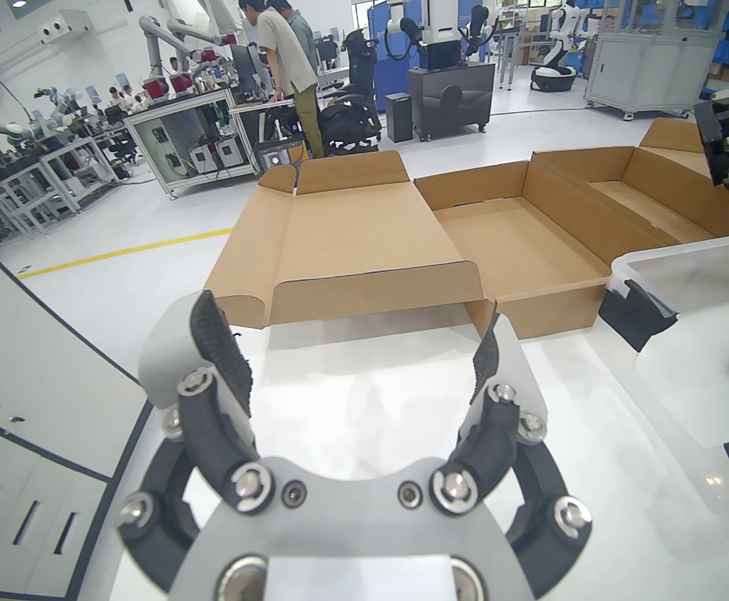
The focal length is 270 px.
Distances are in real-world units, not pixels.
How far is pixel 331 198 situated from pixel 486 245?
0.265 metres

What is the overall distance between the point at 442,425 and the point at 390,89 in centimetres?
482.0

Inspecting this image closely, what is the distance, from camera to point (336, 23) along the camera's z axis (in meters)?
5.143

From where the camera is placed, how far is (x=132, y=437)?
3.487 feet

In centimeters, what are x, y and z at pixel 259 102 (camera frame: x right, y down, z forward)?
(-91.3, -194.6, 252.6)

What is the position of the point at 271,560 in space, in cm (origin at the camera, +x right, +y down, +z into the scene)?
(-1.7, 5.1, 5.1)

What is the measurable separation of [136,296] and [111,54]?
311.52 inches

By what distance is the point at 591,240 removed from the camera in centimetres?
35.9

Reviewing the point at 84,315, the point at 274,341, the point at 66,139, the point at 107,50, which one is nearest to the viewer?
the point at 274,341

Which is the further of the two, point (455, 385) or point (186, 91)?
point (186, 91)

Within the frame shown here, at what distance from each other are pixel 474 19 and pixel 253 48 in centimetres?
219.1

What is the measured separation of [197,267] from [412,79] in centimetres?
305.6

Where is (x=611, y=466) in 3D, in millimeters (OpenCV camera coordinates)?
(203, 129, 197)

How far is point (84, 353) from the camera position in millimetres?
937

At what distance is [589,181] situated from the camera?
51.5cm

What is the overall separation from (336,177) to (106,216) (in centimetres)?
380.4

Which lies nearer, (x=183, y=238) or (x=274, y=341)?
(x=274, y=341)

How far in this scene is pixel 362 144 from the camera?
3187 mm

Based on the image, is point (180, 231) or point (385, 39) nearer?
point (180, 231)

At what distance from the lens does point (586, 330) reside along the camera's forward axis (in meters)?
0.285

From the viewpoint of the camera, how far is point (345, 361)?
307 mm

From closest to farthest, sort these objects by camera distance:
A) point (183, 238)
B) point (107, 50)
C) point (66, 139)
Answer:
1. point (183, 238)
2. point (66, 139)
3. point (107, 50)

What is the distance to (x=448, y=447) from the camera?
0.230 metres
